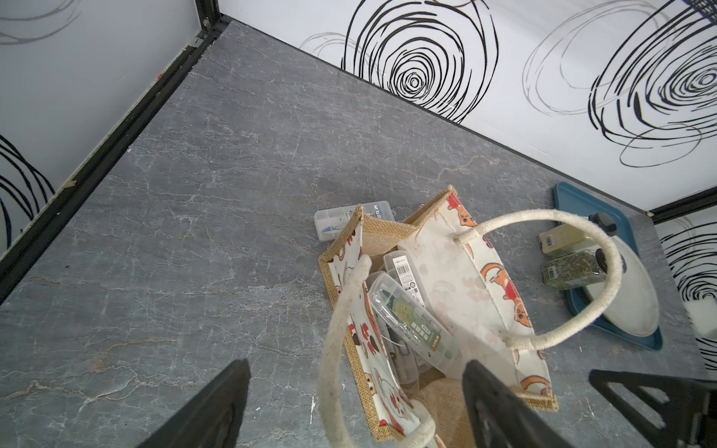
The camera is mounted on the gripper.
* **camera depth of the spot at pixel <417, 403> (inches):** 7.6
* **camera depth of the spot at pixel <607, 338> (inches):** 18.2
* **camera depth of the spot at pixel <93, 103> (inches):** 13.6
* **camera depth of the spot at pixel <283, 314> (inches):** 12.5
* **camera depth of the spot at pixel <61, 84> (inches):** 12.0
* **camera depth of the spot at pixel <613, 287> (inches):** 8.8
